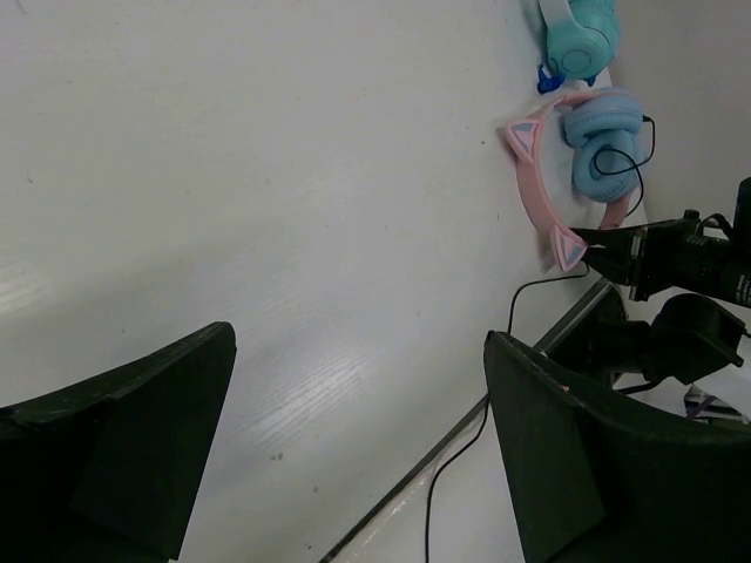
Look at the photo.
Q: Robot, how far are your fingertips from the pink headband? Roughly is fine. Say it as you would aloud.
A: forty-three centimetres
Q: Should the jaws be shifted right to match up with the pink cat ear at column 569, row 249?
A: yes
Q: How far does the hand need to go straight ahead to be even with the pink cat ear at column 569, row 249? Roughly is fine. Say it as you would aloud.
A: twenty-eight centimetres
